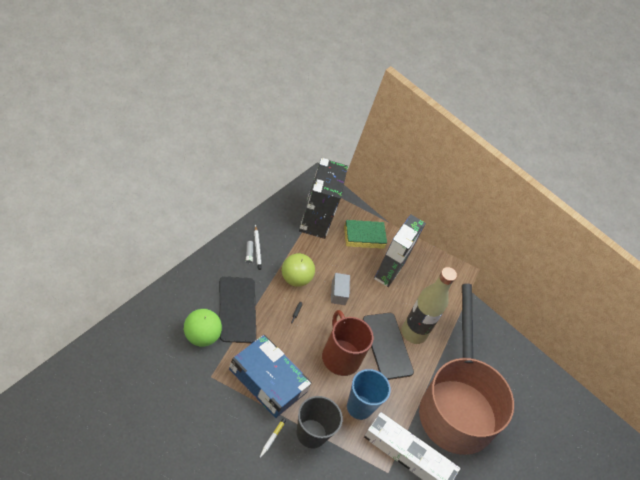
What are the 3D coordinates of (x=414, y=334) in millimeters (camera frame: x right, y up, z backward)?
(200, -200, -2032)

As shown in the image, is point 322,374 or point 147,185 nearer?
point 322,374

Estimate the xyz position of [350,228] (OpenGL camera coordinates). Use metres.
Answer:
(0.069, 0.026, -2.170)

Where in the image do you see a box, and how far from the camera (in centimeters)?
(409, 450), 186.9 centimeters

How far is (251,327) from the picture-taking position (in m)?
1.98

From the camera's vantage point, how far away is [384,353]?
6.622 feet

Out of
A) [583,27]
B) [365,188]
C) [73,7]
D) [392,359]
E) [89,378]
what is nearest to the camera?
[89,378]

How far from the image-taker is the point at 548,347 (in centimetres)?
240.7

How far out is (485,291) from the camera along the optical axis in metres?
2.45

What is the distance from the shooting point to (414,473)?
1882 mm

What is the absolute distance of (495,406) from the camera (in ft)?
6.52

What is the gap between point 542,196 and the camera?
214.9 centimetres

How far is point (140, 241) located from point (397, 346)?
1381 mm

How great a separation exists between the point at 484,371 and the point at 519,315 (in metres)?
0.48

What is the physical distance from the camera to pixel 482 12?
4.26 metres

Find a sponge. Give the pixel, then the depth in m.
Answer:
(365, 234), 2.170 m

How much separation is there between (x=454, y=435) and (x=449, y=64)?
95.50 inches

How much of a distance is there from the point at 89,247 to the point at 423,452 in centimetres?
160.9

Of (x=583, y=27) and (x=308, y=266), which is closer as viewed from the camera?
(x=308, y=266)
